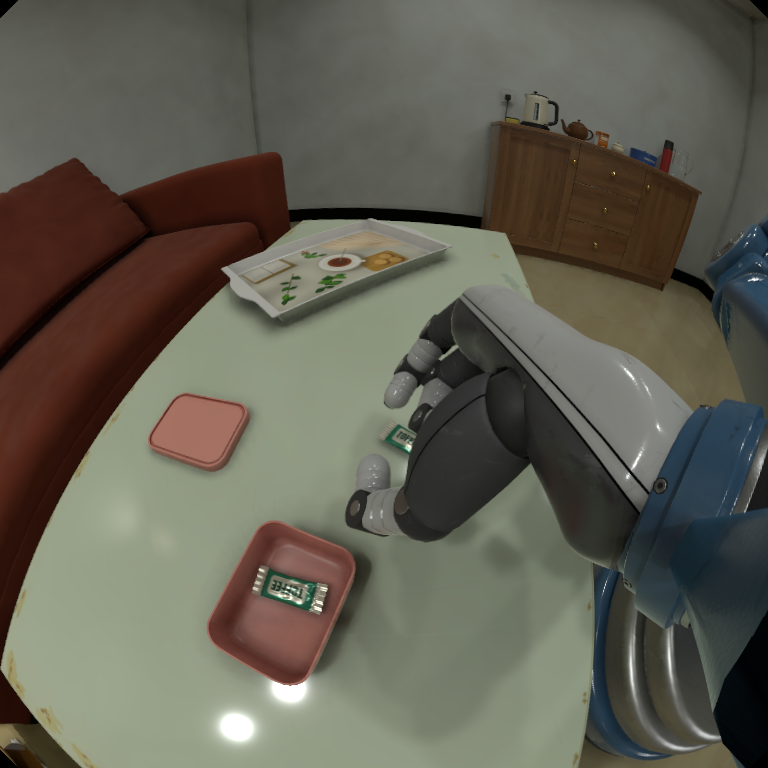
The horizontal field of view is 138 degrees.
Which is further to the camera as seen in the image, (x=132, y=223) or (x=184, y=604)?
(x=132, y=223)

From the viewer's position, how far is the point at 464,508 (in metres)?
0.114

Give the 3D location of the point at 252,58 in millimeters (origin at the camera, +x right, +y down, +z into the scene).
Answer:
(-927, -2295, 1266)

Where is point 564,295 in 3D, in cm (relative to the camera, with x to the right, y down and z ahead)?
(91.8, -45.0, 140.5)

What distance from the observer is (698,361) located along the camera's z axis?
1070 millimetres

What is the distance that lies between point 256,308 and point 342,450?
1.065 ft

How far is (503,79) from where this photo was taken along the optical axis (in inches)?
48.74

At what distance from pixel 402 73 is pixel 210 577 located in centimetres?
241.8

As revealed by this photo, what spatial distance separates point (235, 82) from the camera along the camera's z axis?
129.0cm

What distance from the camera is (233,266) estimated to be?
1.929ft

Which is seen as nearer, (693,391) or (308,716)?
(308,716)

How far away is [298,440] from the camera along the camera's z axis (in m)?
0.320

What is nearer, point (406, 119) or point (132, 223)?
point (132, 223)

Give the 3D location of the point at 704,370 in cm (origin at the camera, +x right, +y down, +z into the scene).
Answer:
(160.5, -6.8, 102.4)

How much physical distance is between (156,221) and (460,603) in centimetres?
126.9

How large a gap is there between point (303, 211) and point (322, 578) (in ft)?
8.226

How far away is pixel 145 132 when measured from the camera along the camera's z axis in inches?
35.65

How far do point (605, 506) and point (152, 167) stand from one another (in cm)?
194.3

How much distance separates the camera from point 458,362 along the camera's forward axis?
205 millimetres

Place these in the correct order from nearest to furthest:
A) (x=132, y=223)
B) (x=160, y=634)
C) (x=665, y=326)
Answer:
(x=160, y=634) < (x=132, y=223) < (x=665, y=326)

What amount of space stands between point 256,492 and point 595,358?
291mm

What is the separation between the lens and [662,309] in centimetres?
140.5

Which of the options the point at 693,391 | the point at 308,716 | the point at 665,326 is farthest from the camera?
the point at 665,326
